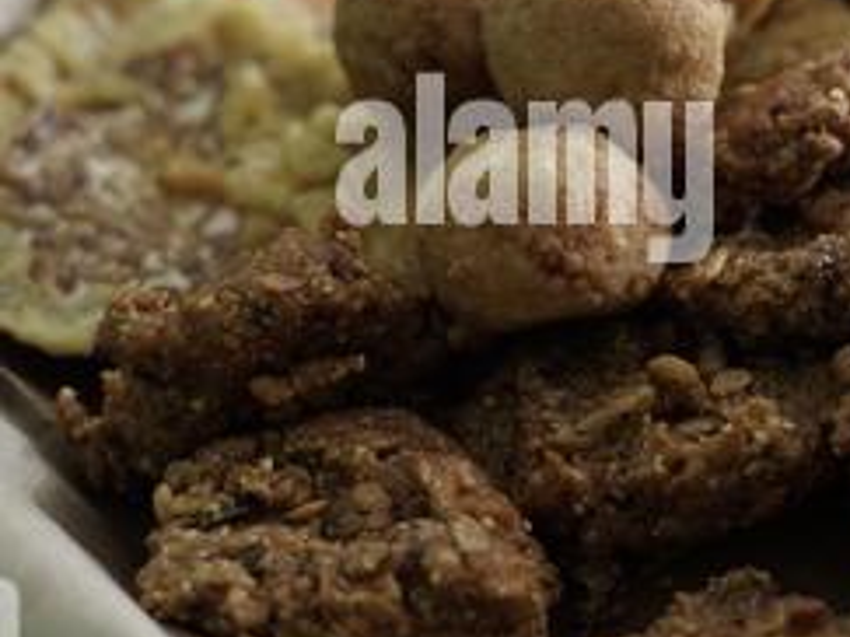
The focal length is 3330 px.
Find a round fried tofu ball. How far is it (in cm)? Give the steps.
Position in the image: (529, 246)
Edges: (421, 246), (655, 215)
Span in pixels = sqrt((655 - 421)^2 + (246 - 215)^2) = 236 px
Actual span: about 4.0 cm
Depth = focal length * actual span / span in pixels = 3330 * 4.0 / 236 = 56.4 cm
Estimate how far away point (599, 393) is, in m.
0.566
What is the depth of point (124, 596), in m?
0.544
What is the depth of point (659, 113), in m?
0.580
